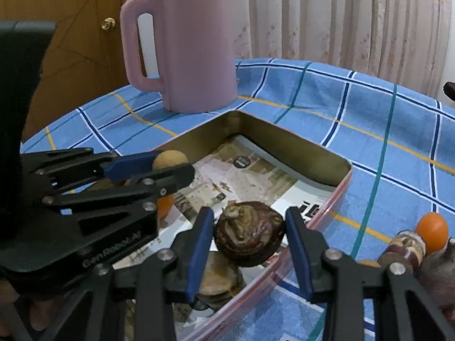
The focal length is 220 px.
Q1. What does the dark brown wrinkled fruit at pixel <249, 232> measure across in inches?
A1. 1.4

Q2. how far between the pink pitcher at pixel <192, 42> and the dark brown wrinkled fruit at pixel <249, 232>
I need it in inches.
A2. 11.3

